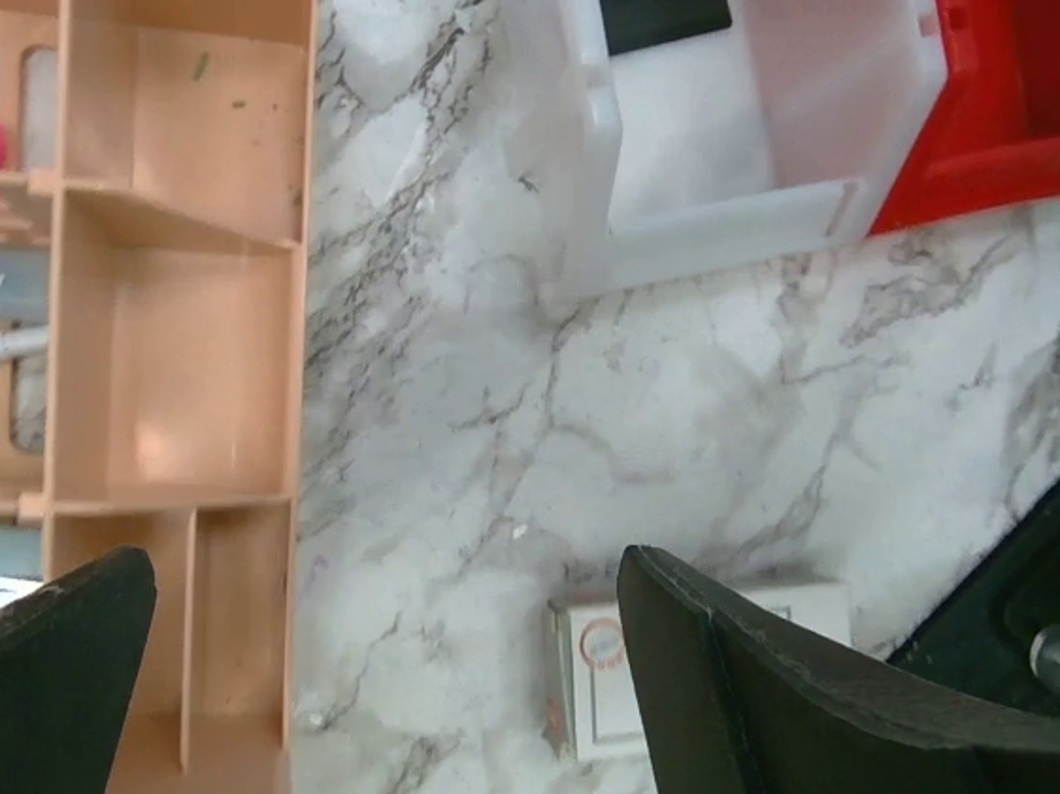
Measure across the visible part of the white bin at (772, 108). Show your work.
True size: about 13.8 cm
Opposite edges: (506, 149), (910, 149)
Apparent size = 910 - 506 = 404 px
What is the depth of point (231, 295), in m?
0.269
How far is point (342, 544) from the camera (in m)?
0.302
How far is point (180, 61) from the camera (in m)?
0.285
